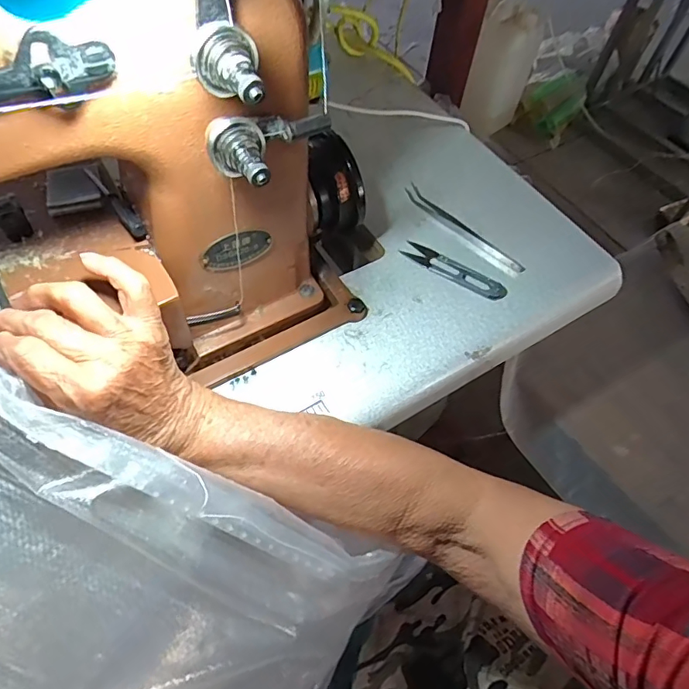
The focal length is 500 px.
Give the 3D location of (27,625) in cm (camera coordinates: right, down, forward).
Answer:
(-17.0, 15.0, 26.6)

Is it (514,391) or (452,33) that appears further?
(452,33)

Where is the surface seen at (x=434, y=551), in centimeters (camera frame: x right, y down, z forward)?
(6.4, 14.6, 35.1)

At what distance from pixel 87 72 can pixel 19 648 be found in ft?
0.950

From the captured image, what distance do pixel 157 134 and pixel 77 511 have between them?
0.685 ft

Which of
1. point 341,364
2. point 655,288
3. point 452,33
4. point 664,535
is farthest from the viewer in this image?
point 452,33

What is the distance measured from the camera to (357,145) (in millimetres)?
571

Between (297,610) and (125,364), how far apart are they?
18.8 cm

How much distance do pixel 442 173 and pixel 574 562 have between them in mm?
405

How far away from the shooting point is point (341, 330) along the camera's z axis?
43.5 centimetres

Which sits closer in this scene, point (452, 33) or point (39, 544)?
point (39, 544)

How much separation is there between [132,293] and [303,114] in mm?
149

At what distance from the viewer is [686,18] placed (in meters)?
2.148

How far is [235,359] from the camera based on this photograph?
52.6 cm

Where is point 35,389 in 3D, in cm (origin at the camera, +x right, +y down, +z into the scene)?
(-16.8, 2.5, 27.1)

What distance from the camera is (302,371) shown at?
41.2 centimetres

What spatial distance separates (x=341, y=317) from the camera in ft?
1.441

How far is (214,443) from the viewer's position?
329 mm

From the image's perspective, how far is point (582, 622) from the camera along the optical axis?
25.8 cm

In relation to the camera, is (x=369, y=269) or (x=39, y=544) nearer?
(x=39, y=544)

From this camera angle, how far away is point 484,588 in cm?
32.8

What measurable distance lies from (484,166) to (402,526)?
0.407 m

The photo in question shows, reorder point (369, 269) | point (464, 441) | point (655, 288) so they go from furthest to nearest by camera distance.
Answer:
point (464, 441) > point (655, 288) > point (369, 269)
